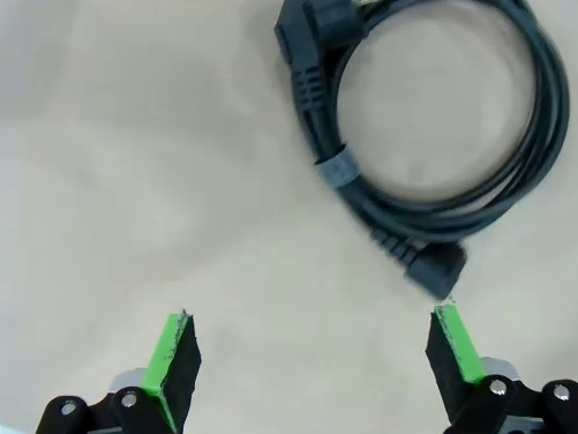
**Question:** Work out how far the spot at x=215, y=52 is from the camera's viewpoint. A rough figure will do.
**Answer:** about 19 cm

**Question:** Camera-to-spot at x=64, y=163 range? A rough figure will do.
**Answer:** about 21 cm

**Question:** Between the spot at x=28, y=431 and the spot at x=113, y=27, which is further from where the shot was taken?
**Answer:** the spot at x=28, y=431

**Question:** The spot at x=215, y=52 is how far from the spot at x=400, y=237? A rough figure will do.
**Answer:** about 13 cm

